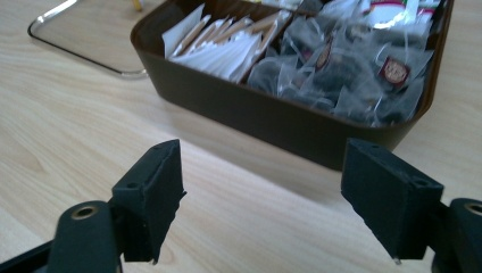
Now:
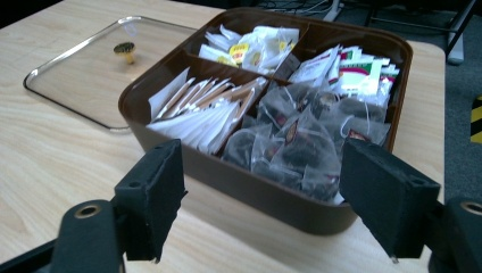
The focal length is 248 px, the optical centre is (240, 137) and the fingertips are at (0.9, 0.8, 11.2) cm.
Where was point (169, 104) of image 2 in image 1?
[184, 42]
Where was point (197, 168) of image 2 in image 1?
[217, 104]
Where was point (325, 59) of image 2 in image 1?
out of view
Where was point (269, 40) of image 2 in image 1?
out of view
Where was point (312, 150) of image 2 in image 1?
[346, 74]
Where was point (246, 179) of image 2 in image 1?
[273, 106]
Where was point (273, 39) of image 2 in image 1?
out of view
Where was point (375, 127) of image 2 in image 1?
[415, 57]
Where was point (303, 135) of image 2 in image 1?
[337, 58]
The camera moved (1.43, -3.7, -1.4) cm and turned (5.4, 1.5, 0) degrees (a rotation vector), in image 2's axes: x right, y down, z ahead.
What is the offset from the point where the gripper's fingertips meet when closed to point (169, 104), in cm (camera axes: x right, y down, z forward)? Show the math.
Match in image 1: (184, 42)
Lens distortion: small
Corrected for the turn = (184, 42) rotated by (-5.4, -1.5, 0) degrees = (179, 67)
Disparity in y = 67 - 104 = -37 px
Pixels from centre = 67 - 137 = -70 px
Depth = (focal length * move down - pixels from centre * move ahead) / disparity = (248 * (-3.7) - (-70) * (-1.4)) / (-37) = (-917.6 - 98) / (-37) = -1015.6 / (-37) = 27.4 cm
Right of the camera = (x - centre x) * depth / focal length = (169 - 240) * 27.4 / 248 = -7.8 cm
Down from the camera = (y - centre y) * depth / focal length = (104 - 137) * 27.4 / 248 = -3.6 cm
Offset = (right, down, depth) - fingertips = (-7.8, -3.6, 27.4) - (0.9, 0.8, 11.2) = (-8.7, -4.4, 16.2) cm
Is that point where the fingertips would close? no
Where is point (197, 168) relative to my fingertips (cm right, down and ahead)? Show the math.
Match in image 1: (217, 104)
Lens distortion: small
Corrected for the turn = (217, 104) rotated by (-5.4, -1.5, 0) degrees = (211, 128)
Disparity in y = 128 - 168 = -40 px
Pixels from centre = 128 - 137 = -9 px
Depth = (focal length * move down - pixels from centre * move ahead) / disparity = (248 * (-3.7) - (-9) * (-1.4)) / (-40) = (-917.6 - 12.6) / (-40) = -930.2 / (-40) = 23.3 cm
Right of the camera = (x - centre x) * depth / focal length = (197 - 240) * 23.3 / 248 = -4.0 cm
Down from the camera = (y - centre y) * depth / focal length = (168 - 137) * 23.3 / 248 = 2.9 cm
Offset = (right, down, depth) - fingertips = (-4.0, 2.9, 23.3) - (0.9, 0.8, 11.2) = (-4.9, 2.1, 12.1) cm
Is that point where the fingertips would close? no
